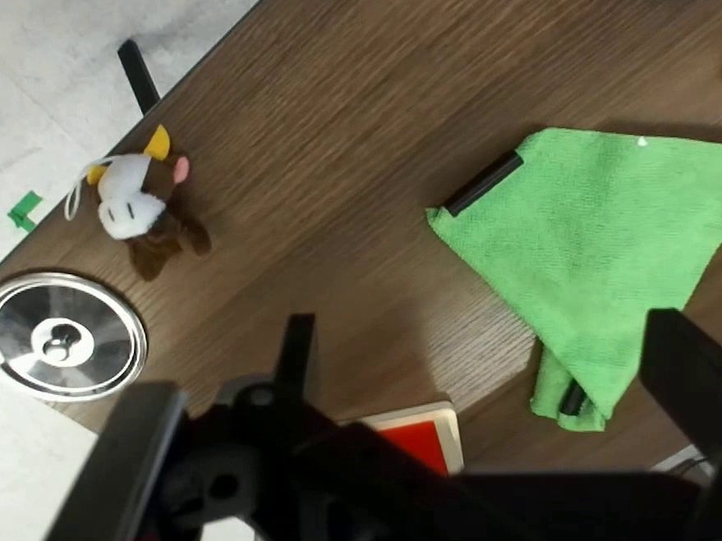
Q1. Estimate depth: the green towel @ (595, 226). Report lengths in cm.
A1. It's roughly 34.8 cm from the lens.

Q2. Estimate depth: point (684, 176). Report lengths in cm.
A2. It's roughly 33.5 cm from the lens.

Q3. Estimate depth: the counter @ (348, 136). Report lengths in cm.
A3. It's roughly 32.5 cm from the lens.

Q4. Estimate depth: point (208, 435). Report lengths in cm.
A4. It's roughly 11.4 cm from the lens.

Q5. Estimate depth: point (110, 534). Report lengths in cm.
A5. It's roughly 8.1 cm from the lens.

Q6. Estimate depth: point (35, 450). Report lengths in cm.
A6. It's roughly 135.7 cm from the lens.

